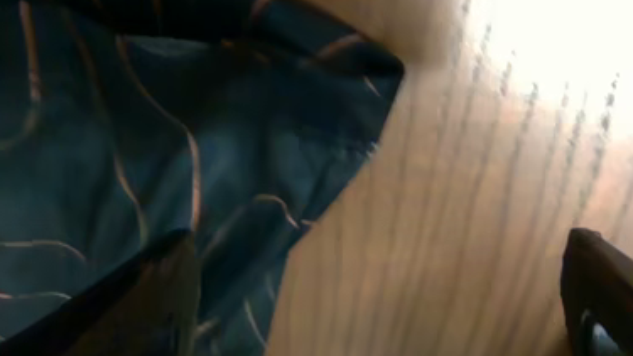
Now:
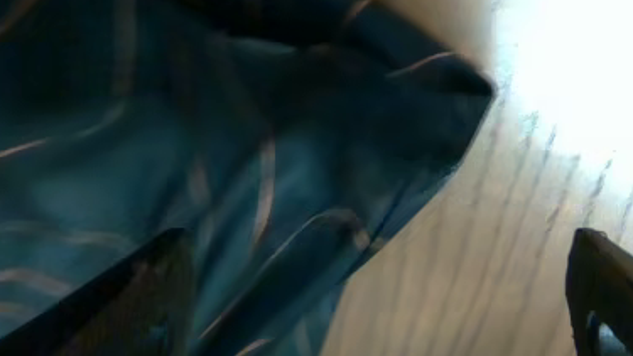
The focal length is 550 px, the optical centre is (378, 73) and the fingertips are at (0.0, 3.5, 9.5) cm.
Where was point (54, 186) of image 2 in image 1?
out of view
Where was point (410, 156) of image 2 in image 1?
[327, 140]
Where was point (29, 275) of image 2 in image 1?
out of view
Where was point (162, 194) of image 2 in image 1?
[95, 197]
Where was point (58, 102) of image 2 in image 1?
out of view
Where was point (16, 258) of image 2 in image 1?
out of view
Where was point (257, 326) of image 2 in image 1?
[205, 310]
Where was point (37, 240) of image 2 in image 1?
out of view
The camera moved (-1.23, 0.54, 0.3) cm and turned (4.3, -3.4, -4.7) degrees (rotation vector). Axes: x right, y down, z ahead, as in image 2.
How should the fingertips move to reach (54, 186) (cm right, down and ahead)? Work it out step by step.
Same point in image 1: out of view, so can't triangulate
Depth by eye ≈ 13.0 cm
Right of the camera = (x − centre x) × depth ÷ focal length = (54 − 378) × 13.0 ÷ 550 = -7.7 cm
Down from the camera = (y − centre y) × depth ÷ focal length = (186 − 73) × 13.0 ÷ 550 = 2.7 cm
Offset = (right, down, depth) − fingertips = (-7.7, 2.7, 13.0) − (0.0, 3.5, 9.5) = (-7.7, -0.8, 3.5) cm
Between the fingers? no
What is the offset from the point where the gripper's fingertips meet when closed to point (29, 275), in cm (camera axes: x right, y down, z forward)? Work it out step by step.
Same point in image 1: out of view, so can't triangulate
Depth by eye ≈ 14.2 cm
Right of the camera = (x − centre x) × depth ÷ focal length = (29 − 378) × 14.2 ÷ 550 = -9.0 cm
Down from the camera = (y − centre y) × depth ÷ focal length = (275 − 73) × 14.2 ÷ 550 = 5.2 cm
Offset = (right, down, depth) − fingertips = (-9.0, 5.2, 14.2) − (0.0, 3.5, 9.5) = (-9.0, 1.7, 4.7) cm
Between the fingers? no
